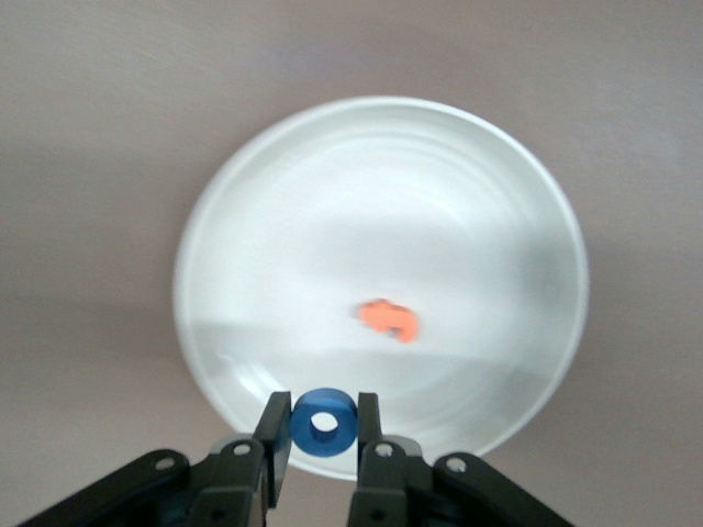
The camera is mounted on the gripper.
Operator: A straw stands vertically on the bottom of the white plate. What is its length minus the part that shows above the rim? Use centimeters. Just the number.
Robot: 1.9
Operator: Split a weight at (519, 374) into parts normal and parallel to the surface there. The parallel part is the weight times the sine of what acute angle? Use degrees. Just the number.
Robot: 31
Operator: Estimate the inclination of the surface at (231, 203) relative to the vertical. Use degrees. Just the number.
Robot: 56
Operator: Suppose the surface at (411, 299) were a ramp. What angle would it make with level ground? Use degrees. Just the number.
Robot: 1
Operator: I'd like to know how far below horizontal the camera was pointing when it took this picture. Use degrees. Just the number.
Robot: 75
